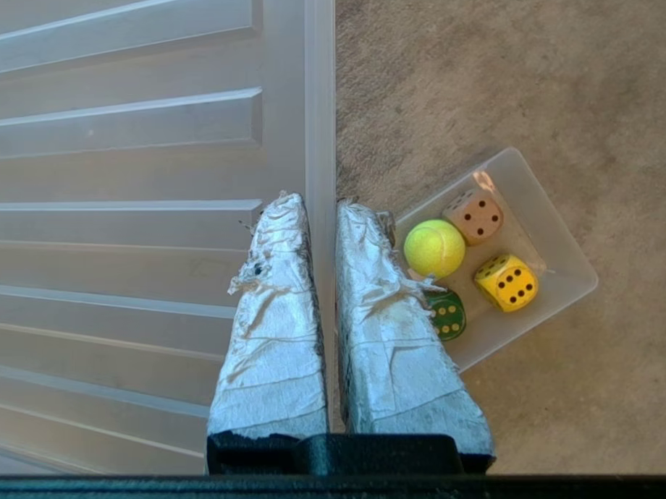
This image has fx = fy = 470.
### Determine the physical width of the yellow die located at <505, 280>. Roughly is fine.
54 mm

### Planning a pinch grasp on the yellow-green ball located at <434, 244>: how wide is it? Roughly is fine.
62 mm

